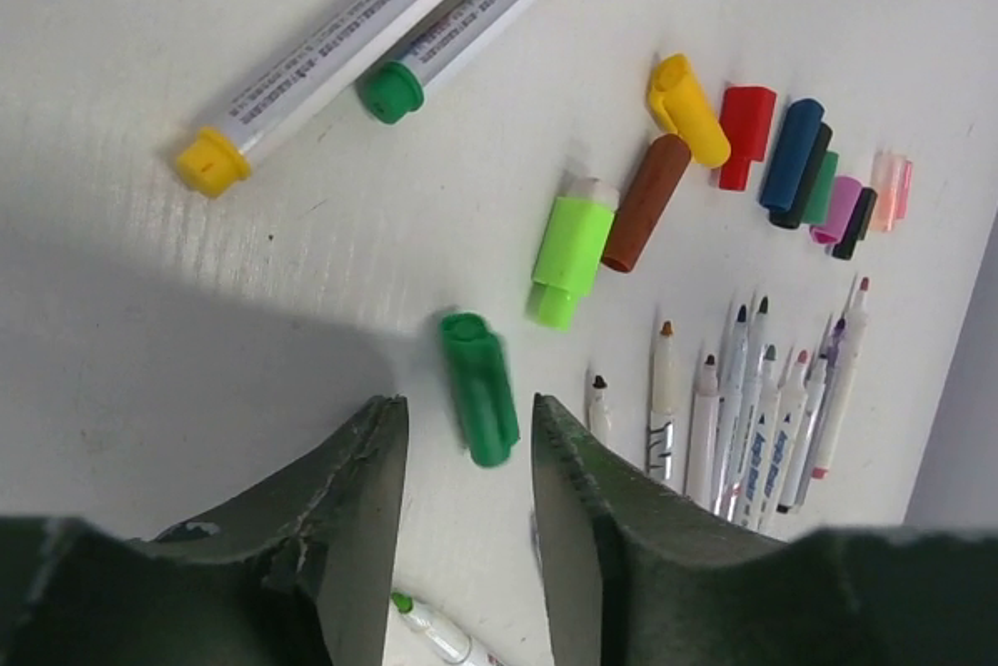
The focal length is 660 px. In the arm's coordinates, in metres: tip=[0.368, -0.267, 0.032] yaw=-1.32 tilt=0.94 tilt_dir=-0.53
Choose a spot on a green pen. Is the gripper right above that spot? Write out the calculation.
Green pen: pixel (581, 222)
Going straight down, the gripper lands at: (425, 393)
Offset right in the image ≈ 0.043 m
Offset up in the image ≈ 0.040 m
Image right, in the arm's axes = (cos(yaw), sin(yaw)) = (cos(-1.32), sin(-1.32)) = (0.248, -0.969)
Image up, in the arm's axes = (-sin(yaw), cos(yaw)) = (0.969, 0.248)
Move = offset right * image right + offset up * image up = 0.043 * (0.248, -0.969) + 0.040 * (0.969, 0.248) = (0.049, -0.032) m
Goal = tip + move = (0.368, -0.267) + (0.049, -0.032) = (0.417, -0.299) m
Distance to move = sqrt(0.049^2 + (-0.032)^2) = 0.059 m
Lined up (within 0.02 m)? 0.059 >= 0.02, so no
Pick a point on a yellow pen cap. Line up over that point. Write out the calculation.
Yellow pen cap: pixel (681, 107)
Going straight down, the gripper lands at: (425, 393)
Offset right in the image ≈ 0.088 m
Offset up in the image ≈ 0.069 m
Image right, in the arm's axes = (cos(yaw), sin(yaw)) = (cos(-1.32), sin(-1.32)) = (0.248, -0.969)
Image up, in the arm's axes = (-sin(yaw), cos(yaw)) = (0.969, 0.248)
Move = offset right * image right + offset up * image up = 0.088 * (0.248, -0.969) + 0.069 * (0.969, 0.248) = (0.089, -0.068) m
Goal = tip + move = (0.368, -0.267) + (0.089, -0.068) = (0.457, -0.335) m
Distance to move = sqrt(0.089^2 + (-0.068)^2) = 0.112 m
Lined up before the move (within 0.02 m)? 0.112 >= 0.02, so no
